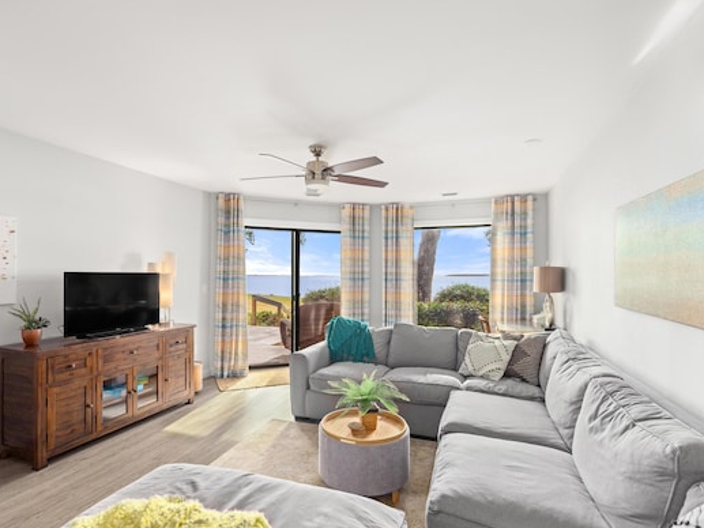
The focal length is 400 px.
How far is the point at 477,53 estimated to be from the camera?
7.18ft

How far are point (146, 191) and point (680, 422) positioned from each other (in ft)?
16.3

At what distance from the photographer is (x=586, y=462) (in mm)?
1871

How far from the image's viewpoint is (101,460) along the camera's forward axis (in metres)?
2.99

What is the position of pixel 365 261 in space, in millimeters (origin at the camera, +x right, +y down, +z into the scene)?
(200, -24, 6387)

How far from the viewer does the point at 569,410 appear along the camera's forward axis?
2.40m

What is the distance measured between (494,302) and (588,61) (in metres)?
4.09

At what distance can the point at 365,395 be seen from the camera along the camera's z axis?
265 cm

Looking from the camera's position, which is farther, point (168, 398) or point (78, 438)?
point (168, 398)

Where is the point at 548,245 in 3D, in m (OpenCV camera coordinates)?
(2.71, -0.25, 5.74)

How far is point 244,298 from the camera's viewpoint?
5.69 m

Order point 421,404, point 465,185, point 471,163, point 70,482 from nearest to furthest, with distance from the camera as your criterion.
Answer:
point 70,482
point 421,404
point 471,163
point 465,185

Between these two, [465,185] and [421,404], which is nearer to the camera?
[421,404]

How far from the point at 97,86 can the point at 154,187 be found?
2418mm

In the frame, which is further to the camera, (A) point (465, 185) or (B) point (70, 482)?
(A) point (465, 185)

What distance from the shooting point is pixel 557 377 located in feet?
9.30

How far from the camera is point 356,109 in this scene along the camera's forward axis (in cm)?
285

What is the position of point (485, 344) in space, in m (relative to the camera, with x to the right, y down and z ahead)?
(1.28, 0.79, 3.91)

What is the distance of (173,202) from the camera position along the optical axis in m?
5.03

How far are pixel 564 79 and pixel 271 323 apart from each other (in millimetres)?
5029

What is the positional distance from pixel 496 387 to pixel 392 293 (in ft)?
9.92

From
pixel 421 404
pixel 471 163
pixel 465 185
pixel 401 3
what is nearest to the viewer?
pixel 401 3

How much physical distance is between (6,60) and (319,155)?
7.24 feet
